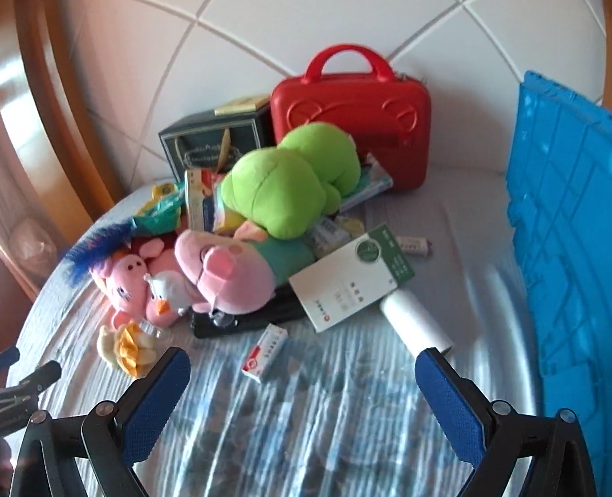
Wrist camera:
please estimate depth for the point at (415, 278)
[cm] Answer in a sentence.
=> In camera coordinates, the point at (415, 278) has a depth of 37.6 centimeters.
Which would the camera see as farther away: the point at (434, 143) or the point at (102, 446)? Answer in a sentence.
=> Given the point at (434, 143) and the point at (102, 446), the farther one from the lens is the point at (434, 143).
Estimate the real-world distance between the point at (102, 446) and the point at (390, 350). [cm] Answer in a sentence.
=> The 3D distance between the point at (102, 446) and the point at (390, 350) comes to 31.3 centimeters.
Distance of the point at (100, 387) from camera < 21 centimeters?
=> no
